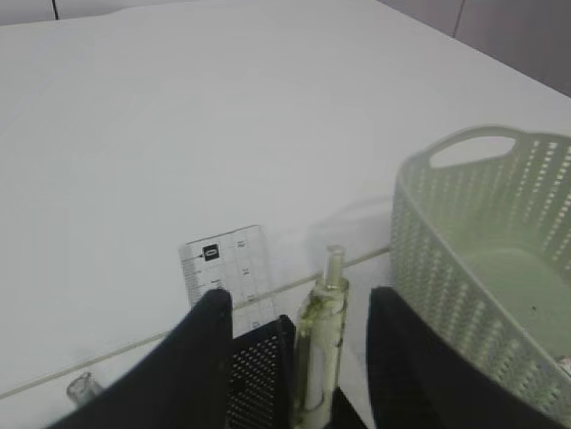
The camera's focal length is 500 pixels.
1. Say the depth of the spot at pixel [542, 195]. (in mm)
~358 mm.
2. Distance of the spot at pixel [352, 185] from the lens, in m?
~0.435 m.
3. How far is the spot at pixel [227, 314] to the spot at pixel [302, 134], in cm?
~40.4 cm.
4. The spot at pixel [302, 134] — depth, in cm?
~49.8 cm.
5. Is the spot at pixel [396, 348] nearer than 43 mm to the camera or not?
No.
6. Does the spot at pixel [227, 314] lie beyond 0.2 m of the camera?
No.
